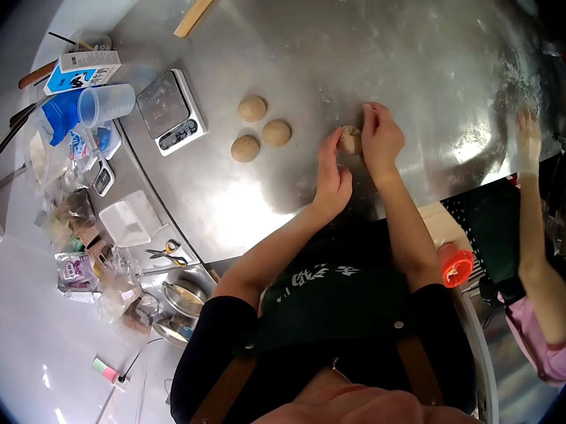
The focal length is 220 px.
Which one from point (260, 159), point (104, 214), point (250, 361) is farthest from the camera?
point (104, 214)

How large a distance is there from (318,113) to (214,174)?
269 mm

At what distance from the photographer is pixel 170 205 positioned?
1.790 ft

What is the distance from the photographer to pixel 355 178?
43.5 cm

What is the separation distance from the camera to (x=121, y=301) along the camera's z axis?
71.4cm

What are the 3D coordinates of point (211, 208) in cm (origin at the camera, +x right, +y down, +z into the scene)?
(-18.1, -0.8, 53.3)

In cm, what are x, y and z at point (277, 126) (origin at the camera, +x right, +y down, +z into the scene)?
(-0.9, -15.4, 37.0)

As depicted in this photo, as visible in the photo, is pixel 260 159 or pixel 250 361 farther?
pixel 260 159

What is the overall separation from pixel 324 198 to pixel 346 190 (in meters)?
0.039

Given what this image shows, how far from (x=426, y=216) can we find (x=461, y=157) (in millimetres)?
1056

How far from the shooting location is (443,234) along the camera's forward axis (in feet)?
4.017

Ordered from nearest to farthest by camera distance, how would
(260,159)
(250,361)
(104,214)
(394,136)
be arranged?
(250,361) < (394,136) < (260,159) < (104,214)

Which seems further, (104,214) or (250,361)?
(104,214)

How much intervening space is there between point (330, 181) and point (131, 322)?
111.0 centimetres

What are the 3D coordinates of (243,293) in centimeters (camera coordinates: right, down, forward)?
(-6.4, 13.4, 33.8)

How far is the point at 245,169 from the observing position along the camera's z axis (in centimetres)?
46.5

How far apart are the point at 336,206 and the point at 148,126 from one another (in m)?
0.444

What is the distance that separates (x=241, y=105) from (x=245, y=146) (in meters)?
0.081

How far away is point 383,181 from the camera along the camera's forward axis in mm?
336

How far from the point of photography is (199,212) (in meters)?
0.542

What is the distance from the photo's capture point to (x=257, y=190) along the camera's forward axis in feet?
1.604

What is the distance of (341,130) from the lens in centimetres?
35.1

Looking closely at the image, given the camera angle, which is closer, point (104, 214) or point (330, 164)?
point (330, 164)
